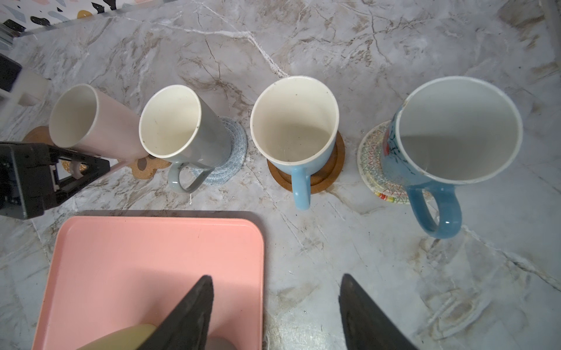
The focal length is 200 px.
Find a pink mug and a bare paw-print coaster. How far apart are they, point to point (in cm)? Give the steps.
Pink mug: pixel (92, 125), depth ~ 23.6 cm
Bare paw-print coaster: pixel (145, 168), depth ~ 34.1 cm
Offset in the image plane ~ 4.6 cm
Depth offset = 34.1 - 23.6 = 10.5 cm
Distance = sqrt(offset in the image plane**2 + depth offset**2) = sqrt(4.6**2 + 10.5**2) = 11.5 cm
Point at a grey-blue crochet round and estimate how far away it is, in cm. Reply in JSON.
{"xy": [226, 170], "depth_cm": 30.5}
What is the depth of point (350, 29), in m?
0.310
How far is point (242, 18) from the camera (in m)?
0.367
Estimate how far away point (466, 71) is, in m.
0.259
